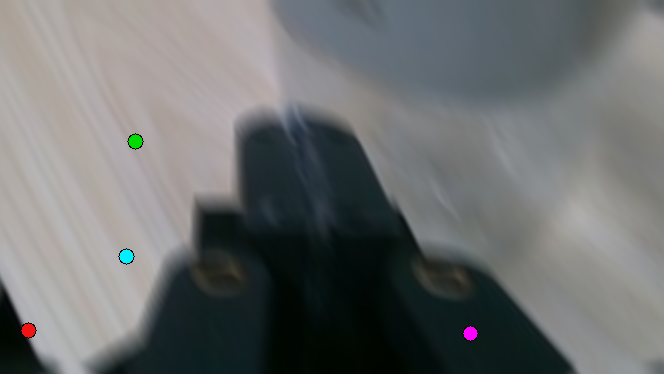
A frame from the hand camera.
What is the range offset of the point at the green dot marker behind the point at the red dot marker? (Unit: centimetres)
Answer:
The point at the green dot marker sits 3.8 cm further back.
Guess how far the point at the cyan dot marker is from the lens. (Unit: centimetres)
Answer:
The camera is 18.8 cm from the point at the cyan dot marker.
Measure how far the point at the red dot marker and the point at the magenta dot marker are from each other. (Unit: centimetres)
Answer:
They're about 14.6 cm apart.
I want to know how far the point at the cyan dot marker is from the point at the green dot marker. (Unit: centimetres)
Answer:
Roughly 4.4 cm in a straight line.
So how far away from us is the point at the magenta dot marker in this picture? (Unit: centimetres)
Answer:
Looks like 6.6 cm.
